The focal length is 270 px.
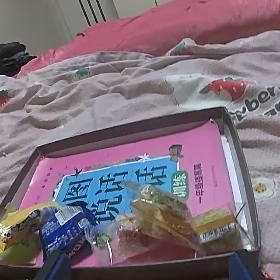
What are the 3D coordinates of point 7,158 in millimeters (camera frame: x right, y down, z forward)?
(-258, 27, 479)

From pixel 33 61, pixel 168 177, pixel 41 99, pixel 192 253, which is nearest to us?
pixel 192 253

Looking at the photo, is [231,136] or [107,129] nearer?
[231,136]

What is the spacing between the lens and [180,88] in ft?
1.477

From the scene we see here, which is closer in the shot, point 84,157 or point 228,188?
point 228,188

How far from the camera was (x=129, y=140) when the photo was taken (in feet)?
1.303

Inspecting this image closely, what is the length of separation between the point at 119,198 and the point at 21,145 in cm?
30.0

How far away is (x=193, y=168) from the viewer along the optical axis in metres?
0.305

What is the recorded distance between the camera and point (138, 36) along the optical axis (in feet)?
2.404

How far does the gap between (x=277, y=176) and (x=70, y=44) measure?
3.168 ft

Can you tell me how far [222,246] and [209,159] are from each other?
0.441 feet

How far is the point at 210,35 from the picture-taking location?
2.237 feet

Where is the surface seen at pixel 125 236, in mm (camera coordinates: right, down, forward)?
(-12, 80, 212)

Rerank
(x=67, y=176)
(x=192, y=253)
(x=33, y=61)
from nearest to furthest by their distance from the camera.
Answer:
(x=192, y=253), (x=67, y=176), (x=33, y=61)

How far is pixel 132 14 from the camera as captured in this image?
252.5 centimetres

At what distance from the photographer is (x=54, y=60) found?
95.7 cm

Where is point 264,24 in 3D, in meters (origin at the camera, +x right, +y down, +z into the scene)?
(0.349, -0.349, 0.669)

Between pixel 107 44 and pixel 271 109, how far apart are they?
547mm

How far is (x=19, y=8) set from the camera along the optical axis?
2561mm

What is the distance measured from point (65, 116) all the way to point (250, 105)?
36.0cm

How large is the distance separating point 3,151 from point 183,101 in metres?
0.359

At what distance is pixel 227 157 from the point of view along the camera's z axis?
0.301 m

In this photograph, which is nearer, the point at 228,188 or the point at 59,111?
the point at 228,188
